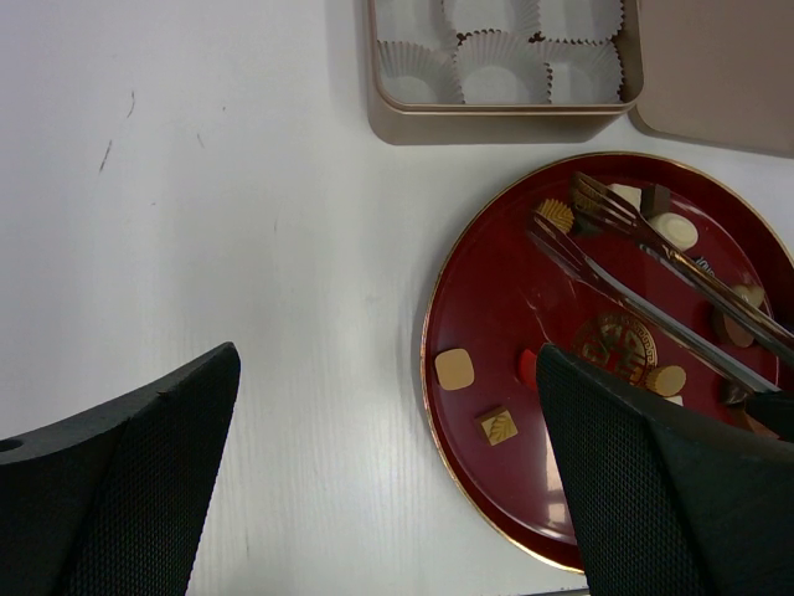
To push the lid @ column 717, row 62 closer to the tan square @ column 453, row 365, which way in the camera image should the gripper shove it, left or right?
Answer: Left.
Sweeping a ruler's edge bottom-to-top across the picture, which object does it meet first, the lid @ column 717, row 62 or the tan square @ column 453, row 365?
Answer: The tan square.
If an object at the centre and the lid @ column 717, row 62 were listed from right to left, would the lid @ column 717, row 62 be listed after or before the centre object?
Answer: Before.
